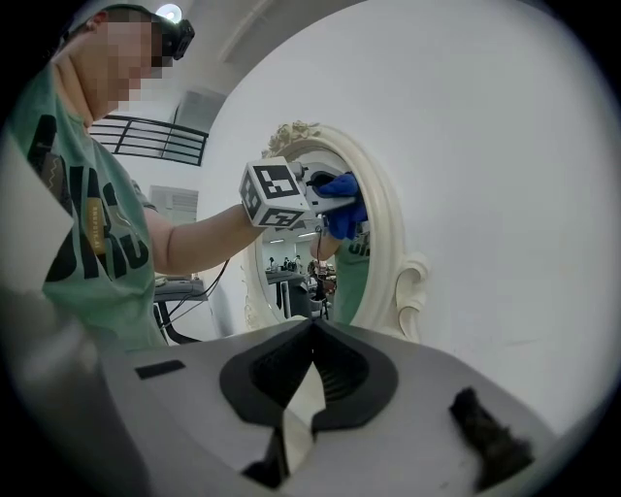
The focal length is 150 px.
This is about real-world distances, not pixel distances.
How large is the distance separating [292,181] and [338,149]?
0.166 meters

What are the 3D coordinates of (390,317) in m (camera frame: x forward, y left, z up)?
(0.220, -0.131, -0.120)

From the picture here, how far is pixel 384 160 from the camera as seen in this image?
0.221m

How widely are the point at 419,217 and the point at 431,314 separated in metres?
0.149

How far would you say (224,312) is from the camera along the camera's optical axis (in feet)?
3.047

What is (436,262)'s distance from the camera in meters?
0.178

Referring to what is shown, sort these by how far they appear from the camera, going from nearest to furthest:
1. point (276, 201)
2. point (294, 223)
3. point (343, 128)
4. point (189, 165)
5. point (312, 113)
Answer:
1. point (276, 201)
2. point (294, 223)
3. point (343, 128)
4. point (312, 113)
5. point (189, 165)

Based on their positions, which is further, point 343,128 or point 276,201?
point 343,128

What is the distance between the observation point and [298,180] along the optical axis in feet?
0.727

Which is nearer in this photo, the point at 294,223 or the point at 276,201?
the point at 276,201

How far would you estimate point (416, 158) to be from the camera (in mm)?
189

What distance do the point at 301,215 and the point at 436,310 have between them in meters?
0.248

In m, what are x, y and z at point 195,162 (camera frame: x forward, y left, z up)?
(2.053, 2.203, 1.590)

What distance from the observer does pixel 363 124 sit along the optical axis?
242mm

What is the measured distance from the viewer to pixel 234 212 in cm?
23.1

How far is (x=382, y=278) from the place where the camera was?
22.4 cm

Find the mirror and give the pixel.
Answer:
[335, 282]

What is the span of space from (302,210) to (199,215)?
7.311 ft
